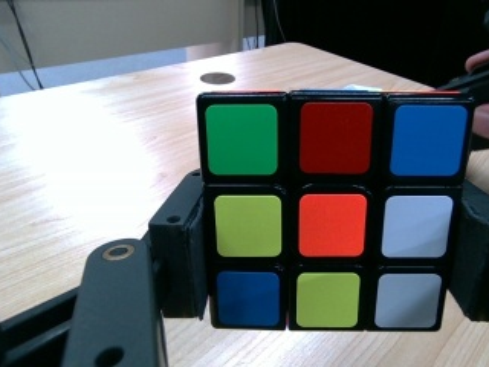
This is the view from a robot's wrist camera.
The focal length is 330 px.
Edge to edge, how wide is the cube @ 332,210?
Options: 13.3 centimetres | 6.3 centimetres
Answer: 6.3 centimetres
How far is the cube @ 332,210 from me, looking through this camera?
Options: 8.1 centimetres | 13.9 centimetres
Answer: 8.1 centimetres
